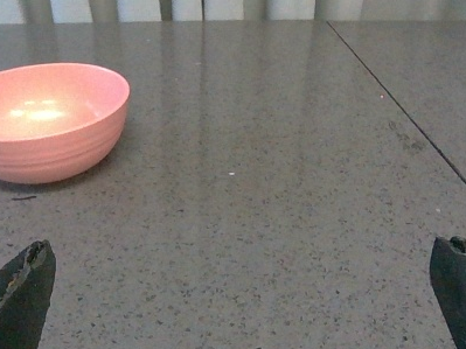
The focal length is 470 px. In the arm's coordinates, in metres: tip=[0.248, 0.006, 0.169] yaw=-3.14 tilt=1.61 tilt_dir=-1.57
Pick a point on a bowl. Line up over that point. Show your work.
Bowl: at (35, 120)
Going straight down, the gripper lands: below the image
Offset right in the image ≈ -0.145 m
Offset up in the image ≈ 0.283 m
Image right, in the arm's axes = (cos(yaw), sin(yaw)) = (cos(-3.14), sin(-3.14)) = (-1.000, -0.002)
Image up, in the arm's axes = (-sin(yaw), cos(yaw)) = (0.002, -1.000)
Move = offset right × image right + offset up × image up = -0.145 × (-1.000, -0.002) + 0.283 × (0.002, -1.000) = (0.146, -0.283) m
Target = tip + move = (0.248, 0.006) + (0.146, -0.283) = (0.394, -0.277) m
Length of the move = √(0.146² + (-0.283)²) = 0.318 m
Already lined up (within 0.02 m)? 0.318 ≥ 0.02, so no
